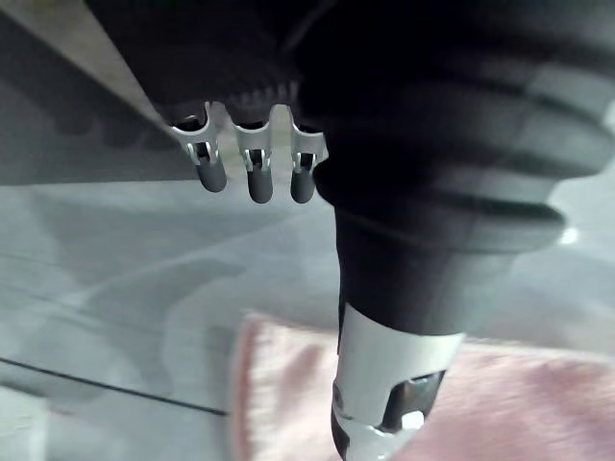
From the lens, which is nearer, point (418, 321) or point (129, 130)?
point (418, 321)

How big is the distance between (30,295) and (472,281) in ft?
1.23

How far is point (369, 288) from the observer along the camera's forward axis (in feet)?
0.22

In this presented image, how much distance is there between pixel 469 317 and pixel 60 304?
0.34 metres

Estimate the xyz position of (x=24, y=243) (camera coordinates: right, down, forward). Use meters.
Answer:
(-0.284, 0.004, 0.279)

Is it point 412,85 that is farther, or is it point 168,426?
point 168,426

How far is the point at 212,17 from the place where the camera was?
61 millimetres

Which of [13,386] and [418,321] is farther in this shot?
[13,386]

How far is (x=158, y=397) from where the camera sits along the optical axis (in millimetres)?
241

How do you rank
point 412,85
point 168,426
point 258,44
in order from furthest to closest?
point 168,426 → point 258,44 → point 412,85

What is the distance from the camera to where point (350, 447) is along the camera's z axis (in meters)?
0.11

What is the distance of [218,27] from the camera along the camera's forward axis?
0.208 ft

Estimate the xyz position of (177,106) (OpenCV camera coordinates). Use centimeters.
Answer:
(-4.7, -4.5, 9.8)

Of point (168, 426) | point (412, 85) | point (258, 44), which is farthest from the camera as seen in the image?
point (168, 426)

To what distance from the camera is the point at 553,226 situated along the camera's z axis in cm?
6.1

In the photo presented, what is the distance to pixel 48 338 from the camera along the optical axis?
26.4 cm

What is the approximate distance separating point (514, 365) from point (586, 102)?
0.21m

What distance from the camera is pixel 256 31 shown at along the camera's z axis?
0.06m

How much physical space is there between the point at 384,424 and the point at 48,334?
32.1 cm

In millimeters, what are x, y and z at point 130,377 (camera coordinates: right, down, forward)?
(-159, 119, 248)

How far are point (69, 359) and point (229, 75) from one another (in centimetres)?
30.9

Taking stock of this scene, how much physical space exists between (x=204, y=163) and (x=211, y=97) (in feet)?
0.25

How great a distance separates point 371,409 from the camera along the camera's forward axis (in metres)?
0.09
